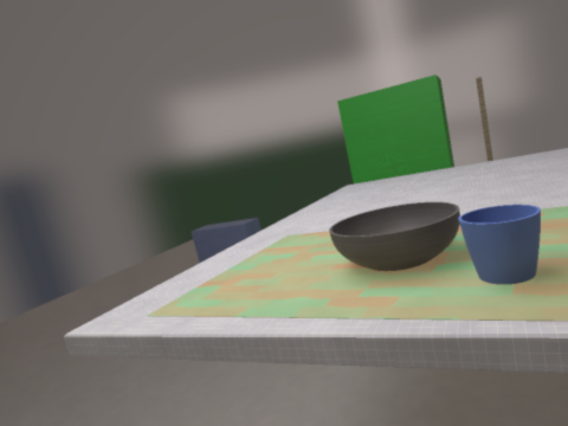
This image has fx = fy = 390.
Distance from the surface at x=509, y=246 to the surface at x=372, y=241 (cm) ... 13.1
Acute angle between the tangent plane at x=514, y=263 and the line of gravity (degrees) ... 11
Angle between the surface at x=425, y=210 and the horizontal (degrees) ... 83
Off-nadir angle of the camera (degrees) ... 82
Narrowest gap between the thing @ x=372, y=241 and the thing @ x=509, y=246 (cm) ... 2.5
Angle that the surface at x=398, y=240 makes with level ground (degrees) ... 84
